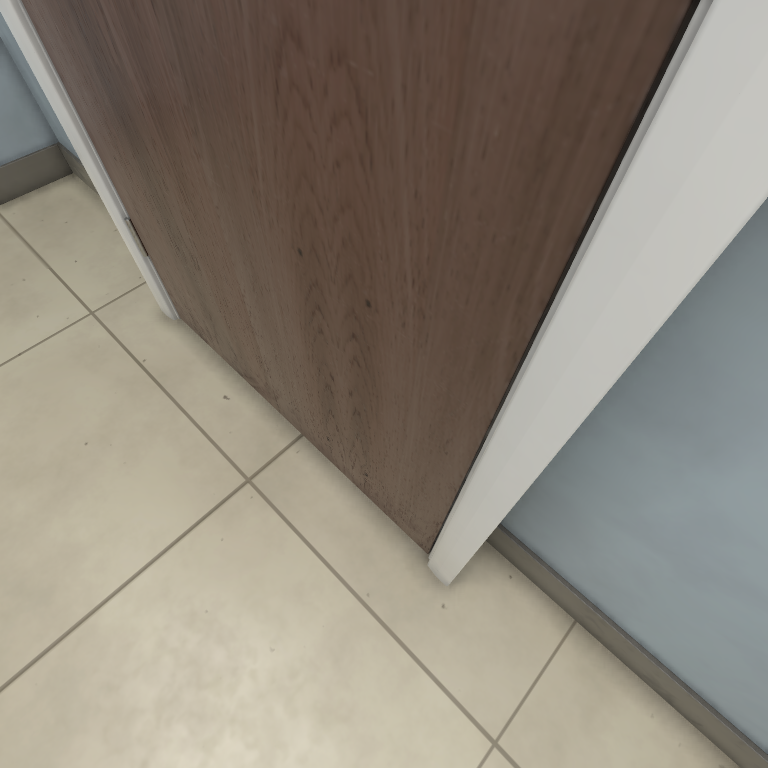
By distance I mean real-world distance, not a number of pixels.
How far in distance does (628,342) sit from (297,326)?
1.471ft

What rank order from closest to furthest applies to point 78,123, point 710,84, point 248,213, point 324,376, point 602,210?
point 710,84 < point 602,210 < point 248,213 < point 324,376 < point 78,123

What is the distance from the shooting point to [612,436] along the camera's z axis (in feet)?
1.605

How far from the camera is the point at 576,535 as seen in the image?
66.3cm

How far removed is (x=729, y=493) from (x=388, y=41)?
1.474ft

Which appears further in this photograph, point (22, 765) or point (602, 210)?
point (22, 765)

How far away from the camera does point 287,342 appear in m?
0.695

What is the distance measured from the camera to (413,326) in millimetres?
426

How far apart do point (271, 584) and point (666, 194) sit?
0.832 m

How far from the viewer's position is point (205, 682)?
757 millimetres

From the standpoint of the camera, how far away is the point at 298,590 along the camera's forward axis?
83.4 cm

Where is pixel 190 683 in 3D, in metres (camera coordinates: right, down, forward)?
(-0.305, 0.472, 0.756)

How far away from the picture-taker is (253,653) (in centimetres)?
78.1

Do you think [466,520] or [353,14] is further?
[466,520]

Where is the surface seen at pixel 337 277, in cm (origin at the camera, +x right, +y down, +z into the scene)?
(-4.6, -10.4, 46.9)

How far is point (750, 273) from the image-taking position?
30.6 centimetres

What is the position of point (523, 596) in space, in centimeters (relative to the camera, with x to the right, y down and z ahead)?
(24.5, 37.3, 84.1)

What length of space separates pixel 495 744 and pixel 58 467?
0.918 metres

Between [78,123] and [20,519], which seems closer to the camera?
[78,123]

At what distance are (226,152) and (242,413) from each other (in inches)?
24.89

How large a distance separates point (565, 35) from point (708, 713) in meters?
0.878

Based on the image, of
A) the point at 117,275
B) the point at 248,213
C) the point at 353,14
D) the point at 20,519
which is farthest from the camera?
the point at 117,275

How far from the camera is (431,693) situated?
0.760 m
